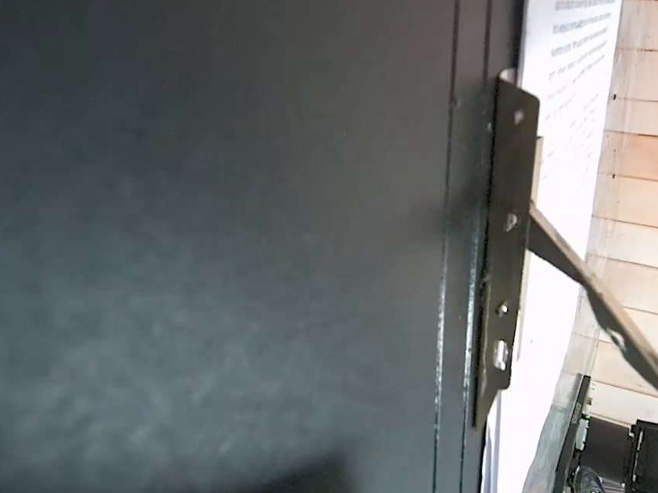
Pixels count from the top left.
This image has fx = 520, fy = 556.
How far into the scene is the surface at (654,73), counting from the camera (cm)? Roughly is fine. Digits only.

71

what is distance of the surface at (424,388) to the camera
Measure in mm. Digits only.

113

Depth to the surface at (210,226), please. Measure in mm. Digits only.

55

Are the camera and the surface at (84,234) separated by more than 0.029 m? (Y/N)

Y.

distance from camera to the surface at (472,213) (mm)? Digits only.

120

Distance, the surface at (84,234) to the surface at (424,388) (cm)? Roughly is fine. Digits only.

8

